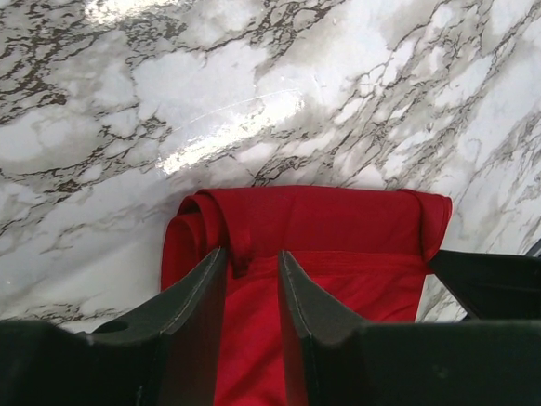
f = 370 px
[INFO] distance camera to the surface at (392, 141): 0.250 m
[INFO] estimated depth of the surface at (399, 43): 0.224 m
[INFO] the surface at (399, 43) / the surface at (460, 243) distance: 0.228 m
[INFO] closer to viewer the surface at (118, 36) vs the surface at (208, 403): the surface at (208, 403)
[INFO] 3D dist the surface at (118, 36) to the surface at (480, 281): 0.277 m
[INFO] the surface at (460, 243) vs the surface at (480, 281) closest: the surface at (480, 281)
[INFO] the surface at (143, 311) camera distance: 0.082 m
